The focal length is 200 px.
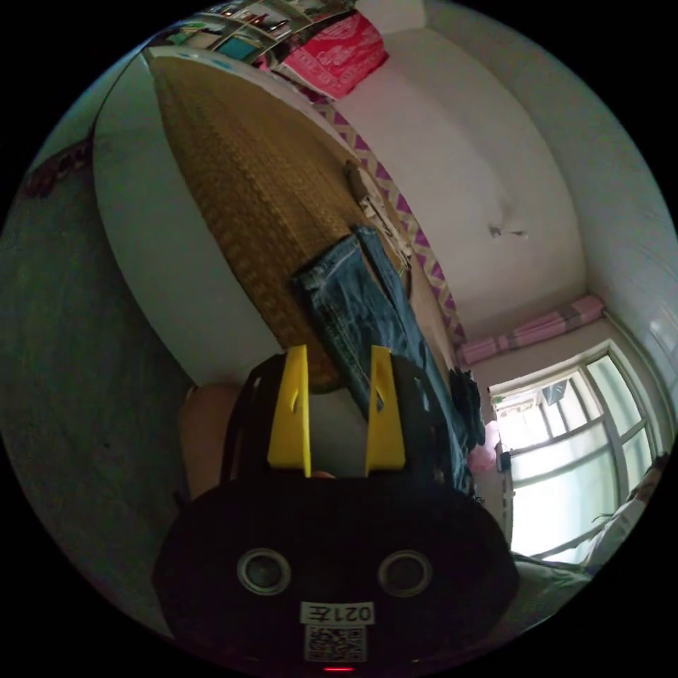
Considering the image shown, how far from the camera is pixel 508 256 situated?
1.63m

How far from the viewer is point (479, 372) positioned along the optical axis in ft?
6.62

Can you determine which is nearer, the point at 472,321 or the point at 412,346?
the point at 412,346

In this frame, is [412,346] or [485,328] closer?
[412,346]

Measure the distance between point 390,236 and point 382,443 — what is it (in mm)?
698

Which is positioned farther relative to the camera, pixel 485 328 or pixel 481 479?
pixel 485 328

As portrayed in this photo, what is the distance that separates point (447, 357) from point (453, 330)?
4.409 ft

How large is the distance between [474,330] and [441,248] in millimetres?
1140

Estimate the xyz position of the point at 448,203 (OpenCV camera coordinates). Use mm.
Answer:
(1100, -1477, 1566)

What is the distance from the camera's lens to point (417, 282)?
3.520ft

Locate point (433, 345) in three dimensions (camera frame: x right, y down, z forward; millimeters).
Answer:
(426, -2, 871)

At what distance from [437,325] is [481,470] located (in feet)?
3.87

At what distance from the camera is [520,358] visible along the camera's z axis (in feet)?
5.78

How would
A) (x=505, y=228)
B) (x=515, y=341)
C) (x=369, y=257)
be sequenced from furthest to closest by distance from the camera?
(x=515, y=341) → (x=505, y=228) → (x=369, y=257)

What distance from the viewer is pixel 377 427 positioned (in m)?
0.07

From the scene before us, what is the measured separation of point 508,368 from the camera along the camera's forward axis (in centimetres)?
180.5

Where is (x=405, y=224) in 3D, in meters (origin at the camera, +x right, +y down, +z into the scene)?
(0.673, -1.296, 1.830)

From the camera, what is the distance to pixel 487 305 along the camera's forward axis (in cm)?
204.2

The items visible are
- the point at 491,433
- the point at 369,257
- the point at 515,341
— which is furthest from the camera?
the point at 515,341

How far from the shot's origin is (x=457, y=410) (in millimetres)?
905

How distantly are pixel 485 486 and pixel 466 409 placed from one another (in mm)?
1081

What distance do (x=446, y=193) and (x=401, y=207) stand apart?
0.52 m

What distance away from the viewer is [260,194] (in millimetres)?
186
